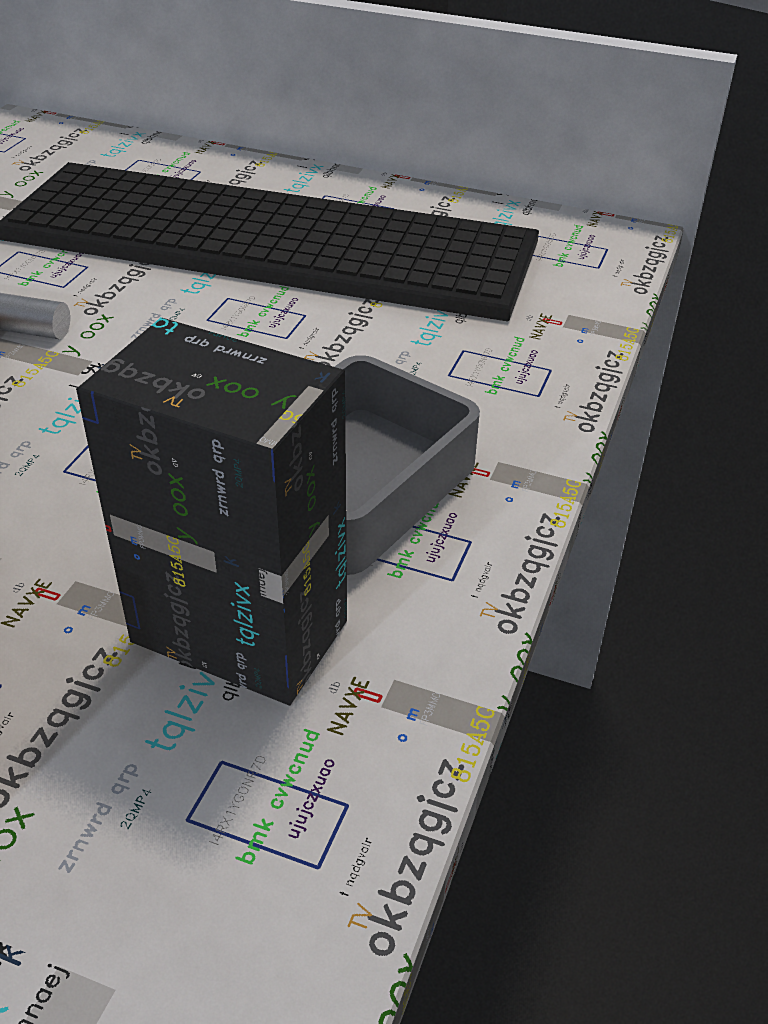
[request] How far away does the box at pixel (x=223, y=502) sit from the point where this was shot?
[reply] The distance from the camera to the box at pixel (x=223, y=502) comes out to 46.5 centimetres.
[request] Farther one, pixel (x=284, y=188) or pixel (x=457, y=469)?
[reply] Comparing pixel (x=457, y=469) and pixel (x=284, y=188), the more distant object is pixel (x=284, y=188).
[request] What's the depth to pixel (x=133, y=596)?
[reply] The z-distance from the camera to pixel (x=133, y=596) is 54.3 centimetres.
